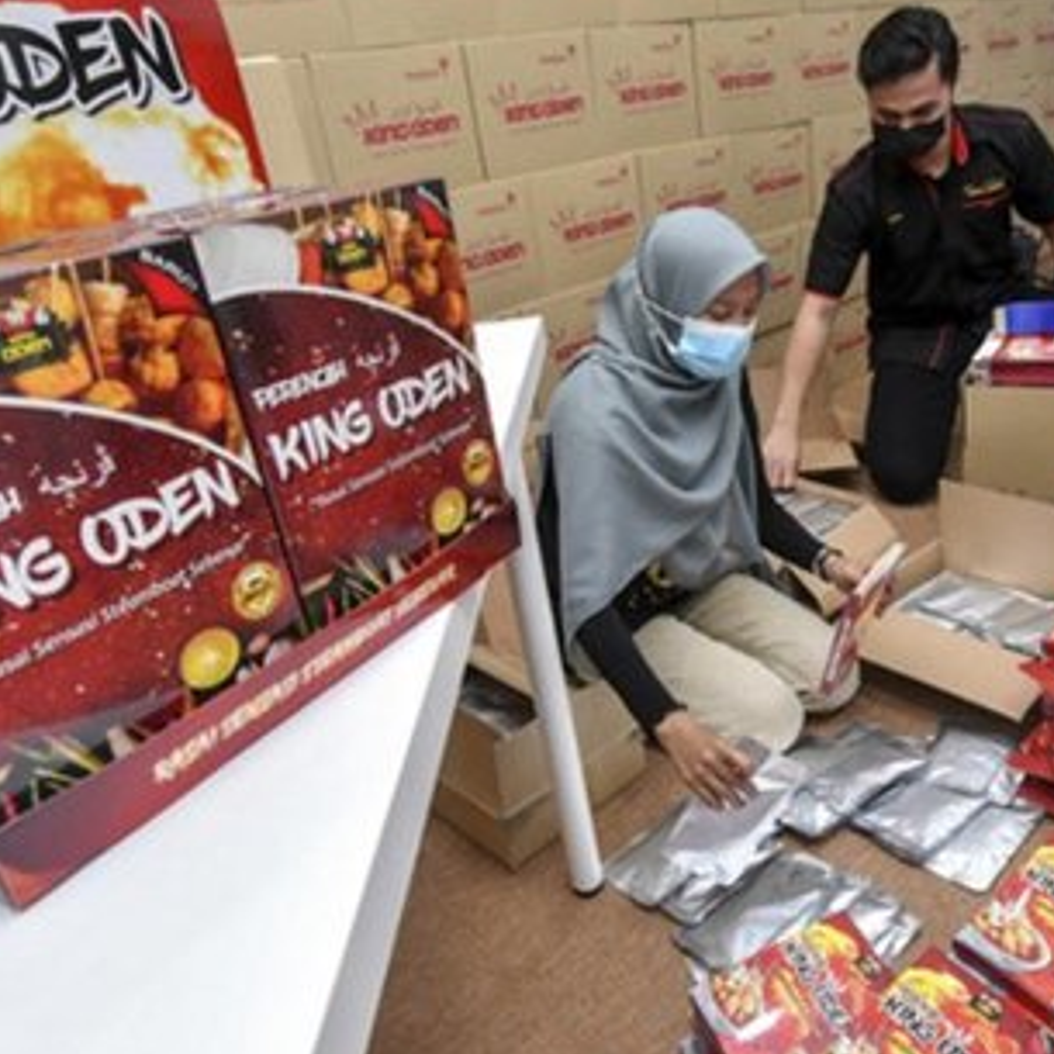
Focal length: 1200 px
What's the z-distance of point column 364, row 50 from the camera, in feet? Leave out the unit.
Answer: 7.4
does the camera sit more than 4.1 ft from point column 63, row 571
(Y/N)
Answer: N.
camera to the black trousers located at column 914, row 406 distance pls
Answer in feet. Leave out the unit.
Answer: 9.0
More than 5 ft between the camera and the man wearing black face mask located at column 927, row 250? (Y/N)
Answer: Y.
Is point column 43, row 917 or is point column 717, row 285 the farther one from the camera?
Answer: point column 717, row 285
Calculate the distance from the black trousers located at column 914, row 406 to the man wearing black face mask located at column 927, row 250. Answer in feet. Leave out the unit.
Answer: 1.2
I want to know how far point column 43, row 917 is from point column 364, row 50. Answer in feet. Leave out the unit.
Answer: 6.1
